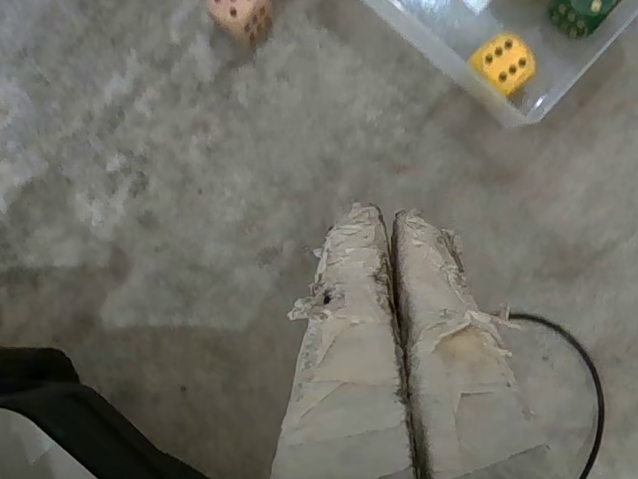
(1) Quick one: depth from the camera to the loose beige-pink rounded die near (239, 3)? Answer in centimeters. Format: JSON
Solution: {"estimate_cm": 55.8}
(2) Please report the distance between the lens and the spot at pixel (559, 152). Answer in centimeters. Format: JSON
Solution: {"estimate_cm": 57.1}
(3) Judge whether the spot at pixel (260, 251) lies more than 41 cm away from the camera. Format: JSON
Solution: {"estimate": true}
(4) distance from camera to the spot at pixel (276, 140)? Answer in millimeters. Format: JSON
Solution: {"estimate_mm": 598}
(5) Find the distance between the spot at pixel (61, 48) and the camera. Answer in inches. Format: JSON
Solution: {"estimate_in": 24.5}
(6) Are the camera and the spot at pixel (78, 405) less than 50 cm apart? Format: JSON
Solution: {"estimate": true}
